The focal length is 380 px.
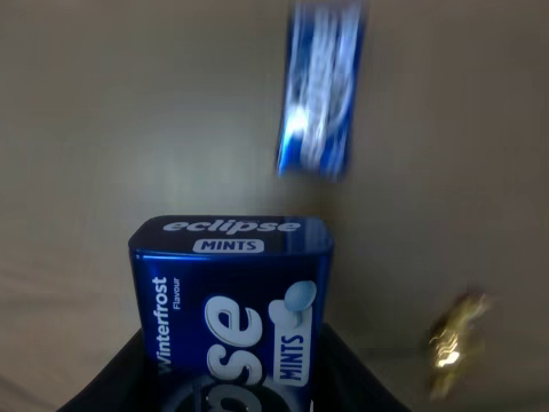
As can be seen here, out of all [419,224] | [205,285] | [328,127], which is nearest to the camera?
[205,285]

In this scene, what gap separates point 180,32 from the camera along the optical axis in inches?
8.20

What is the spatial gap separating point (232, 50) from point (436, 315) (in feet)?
0.599

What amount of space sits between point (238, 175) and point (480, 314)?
0.150 m

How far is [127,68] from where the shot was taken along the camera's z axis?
210 mm

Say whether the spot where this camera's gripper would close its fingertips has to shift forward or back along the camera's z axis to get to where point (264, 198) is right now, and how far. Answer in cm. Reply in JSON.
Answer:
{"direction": "forward", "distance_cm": 11.1}

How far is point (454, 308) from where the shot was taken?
0.208 meters

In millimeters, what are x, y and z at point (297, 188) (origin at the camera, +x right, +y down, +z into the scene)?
(13, -10, 209)

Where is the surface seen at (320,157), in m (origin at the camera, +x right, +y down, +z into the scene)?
(0.023, -0.024, 0.189)

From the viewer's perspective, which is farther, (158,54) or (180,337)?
(158,54)

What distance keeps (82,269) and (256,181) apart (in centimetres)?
11.7

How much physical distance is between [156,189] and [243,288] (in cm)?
16.4

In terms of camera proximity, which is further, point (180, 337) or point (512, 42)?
point (512, 42)

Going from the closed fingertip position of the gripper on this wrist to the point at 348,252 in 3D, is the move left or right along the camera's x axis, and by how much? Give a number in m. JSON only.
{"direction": "right", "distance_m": 0.048}

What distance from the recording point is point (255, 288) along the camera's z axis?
0.207 feet

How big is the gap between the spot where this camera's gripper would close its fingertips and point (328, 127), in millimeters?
117

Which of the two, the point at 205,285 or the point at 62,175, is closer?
the point at 205,285

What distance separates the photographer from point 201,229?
7.1cm

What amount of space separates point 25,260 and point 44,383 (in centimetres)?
7.8

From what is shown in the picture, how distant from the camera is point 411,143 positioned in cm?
20.5

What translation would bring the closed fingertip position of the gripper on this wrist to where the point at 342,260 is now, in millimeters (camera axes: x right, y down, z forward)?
(45, -2, 111)

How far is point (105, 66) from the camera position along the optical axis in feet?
0.692

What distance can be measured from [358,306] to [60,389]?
189mm

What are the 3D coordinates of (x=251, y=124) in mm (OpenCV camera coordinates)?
(-13, -46, 209)

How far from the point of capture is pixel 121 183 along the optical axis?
0.213 metres

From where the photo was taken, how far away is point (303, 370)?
6.8cm

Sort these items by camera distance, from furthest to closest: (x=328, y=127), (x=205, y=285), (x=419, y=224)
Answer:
(x=419, y=224)
(x=328, y=127)
(x=205, y=285)
